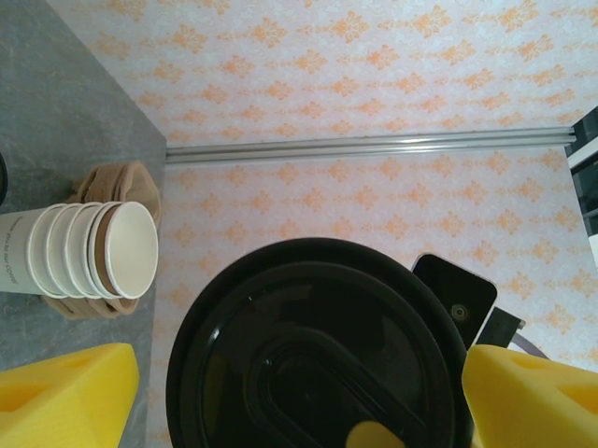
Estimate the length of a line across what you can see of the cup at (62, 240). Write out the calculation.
True size ~ 7.2 cm
Opposite edges: (61, 209), (64, 293)
Size in the image = sqrt((64 - 61)**2 + (293 - 209)**2) = 84 px
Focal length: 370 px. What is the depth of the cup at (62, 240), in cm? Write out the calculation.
Distance = focal length * true size / size in the image = 370 * 7.2 / 84 = 31.7 cm
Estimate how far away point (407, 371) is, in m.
0.098
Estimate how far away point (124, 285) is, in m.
0.323
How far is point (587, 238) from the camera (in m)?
0.791
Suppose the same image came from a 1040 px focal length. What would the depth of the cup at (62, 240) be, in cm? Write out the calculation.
Distance = focal length * true size / size in the image = 1040 * 7.2 / 84 = 89.1 cm
